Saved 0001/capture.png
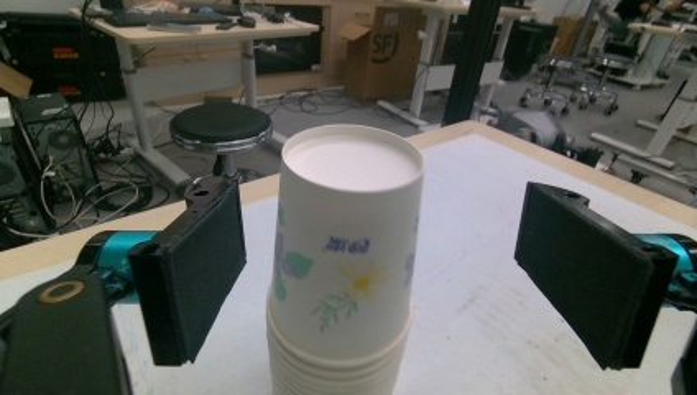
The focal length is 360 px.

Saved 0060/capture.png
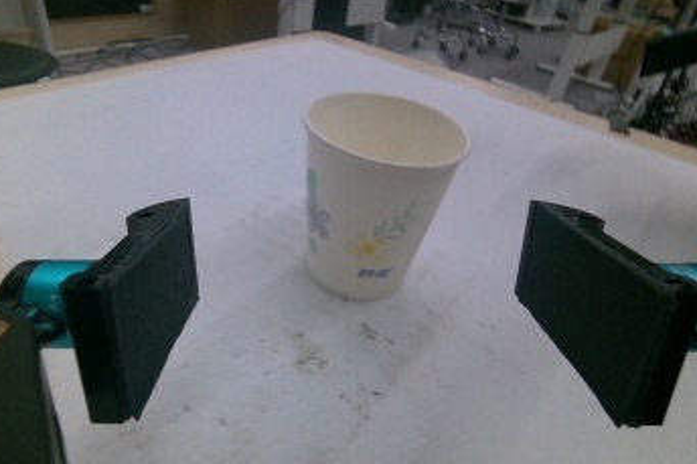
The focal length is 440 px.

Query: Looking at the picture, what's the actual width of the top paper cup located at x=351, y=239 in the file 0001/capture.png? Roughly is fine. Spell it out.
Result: two inches
